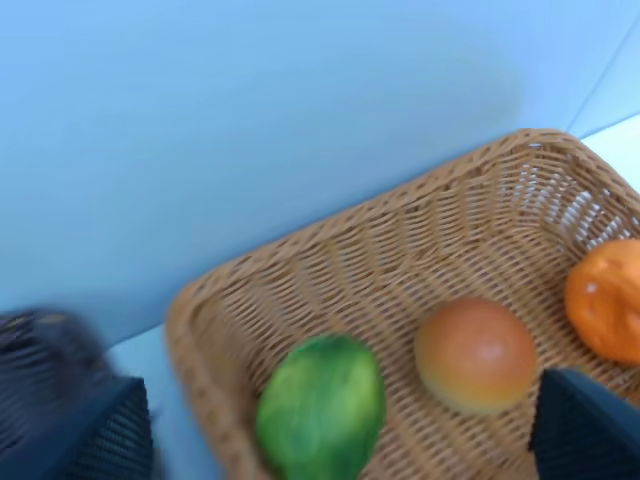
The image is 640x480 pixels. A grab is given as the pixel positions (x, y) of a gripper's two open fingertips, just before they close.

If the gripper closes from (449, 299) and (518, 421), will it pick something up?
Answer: Yes

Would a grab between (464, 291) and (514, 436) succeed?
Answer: Yes

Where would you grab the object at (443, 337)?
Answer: [[405, 317], [539, 410]]

